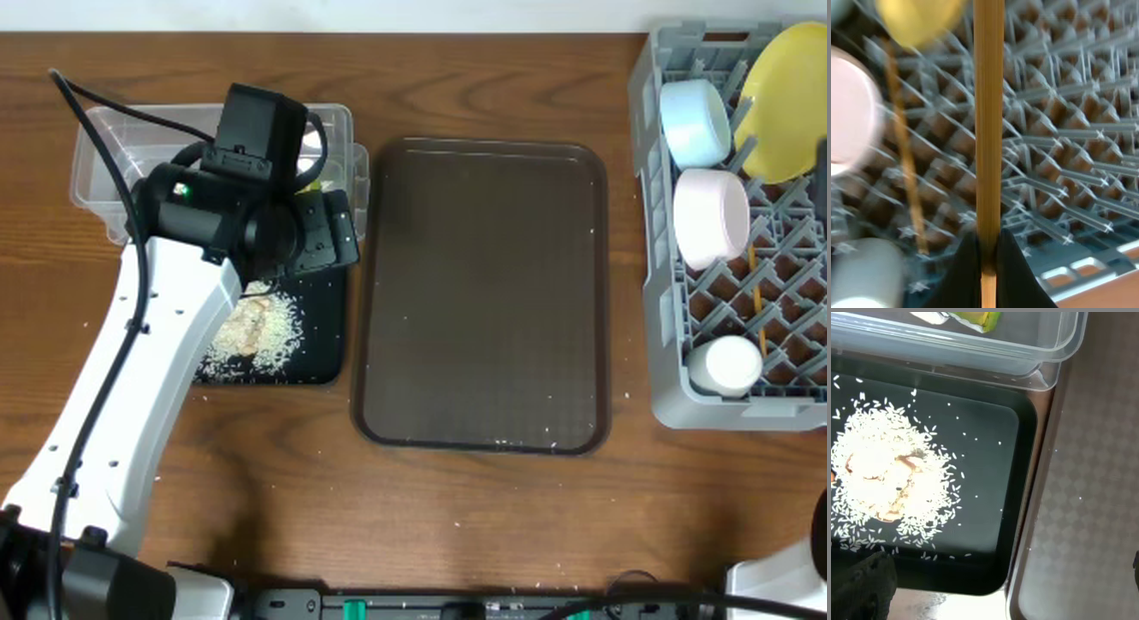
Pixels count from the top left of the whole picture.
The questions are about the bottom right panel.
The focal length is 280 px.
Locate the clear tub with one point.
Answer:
(1053, 337)

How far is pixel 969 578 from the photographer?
0.934 feet

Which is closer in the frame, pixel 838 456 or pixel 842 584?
pixel 842 584

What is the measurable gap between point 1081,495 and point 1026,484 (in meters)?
0.062

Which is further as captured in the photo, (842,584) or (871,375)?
(871,375)

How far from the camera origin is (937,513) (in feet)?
0.930

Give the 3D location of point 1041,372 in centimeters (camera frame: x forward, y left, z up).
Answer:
(26.8, -5.5, 9.2)

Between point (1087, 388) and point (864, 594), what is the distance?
0.868ft

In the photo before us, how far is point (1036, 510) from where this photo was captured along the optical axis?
286 millimetres

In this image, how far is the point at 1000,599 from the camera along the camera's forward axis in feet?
0.966

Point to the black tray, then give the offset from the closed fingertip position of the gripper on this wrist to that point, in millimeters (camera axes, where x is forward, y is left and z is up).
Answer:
(1019,483), offset (185, -27, 16)

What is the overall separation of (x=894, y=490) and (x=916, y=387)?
3.93 inches

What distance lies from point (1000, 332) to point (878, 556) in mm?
239

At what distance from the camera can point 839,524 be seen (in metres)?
0.282

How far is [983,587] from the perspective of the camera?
0.280 metres

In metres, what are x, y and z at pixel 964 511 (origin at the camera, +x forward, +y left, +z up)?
(0.284, 0.019, -0.046)

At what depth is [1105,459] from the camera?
28.4 cm

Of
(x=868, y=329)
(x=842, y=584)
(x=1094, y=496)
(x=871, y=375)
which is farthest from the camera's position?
(x=1094, y=496)

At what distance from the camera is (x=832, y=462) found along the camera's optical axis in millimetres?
275
